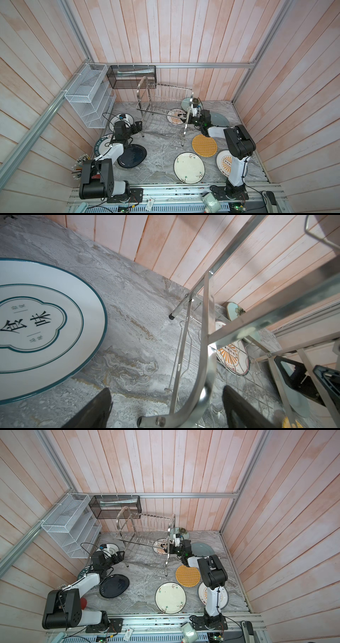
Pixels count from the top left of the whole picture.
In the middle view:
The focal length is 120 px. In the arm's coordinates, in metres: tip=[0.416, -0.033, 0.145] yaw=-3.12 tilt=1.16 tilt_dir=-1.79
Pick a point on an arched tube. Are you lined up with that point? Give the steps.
Arched tube: pixel (200, 392)
Going straight down, the gripper lands at: (125, 406)
Offset right in the picture ~ 0.030 m
Offset up in the picture ~ 0.001 m
Picture right, in the arm's axes = (cos(yaw), sin(yaw)) = (cos(-3.12), sin(-3.12)) = (-1.000, -0.022)
Picture up, in the arm's axes = (-sin(yaw), cos(yaw)) = (0.022, -1.000)
Move = offset right * picture right + offset up * picture up = 0.030 * (-1.000, -0.022) + 0.001 * (0.022, -1.000) = (-0.030, -0.002) m
Target = tip + move = (0.416, -0.033) + (-0.030, -0.002) = (0.386, -0.035) m
Distance to move = sqrt((-0.030)**2 + (-0.002)**2) = 0.030 m
Lined up (within 0.02 m)? 0.030 >= 0.02, so no
